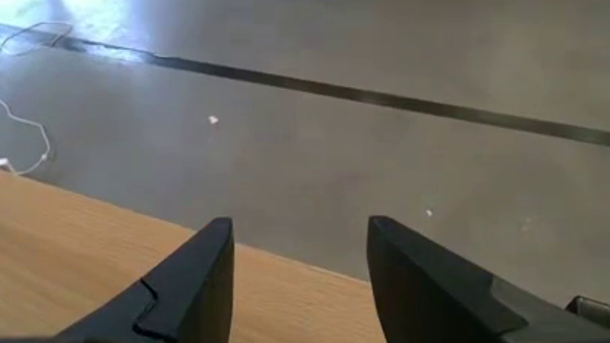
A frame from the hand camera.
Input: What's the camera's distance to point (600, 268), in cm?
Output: 136.8 cm
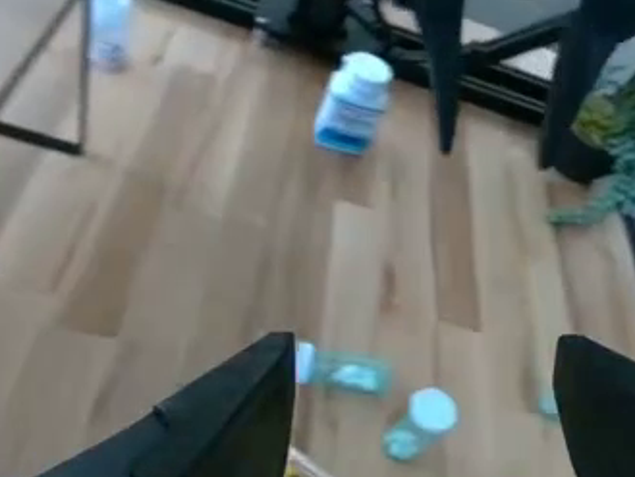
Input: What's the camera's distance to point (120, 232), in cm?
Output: 46.0 cm
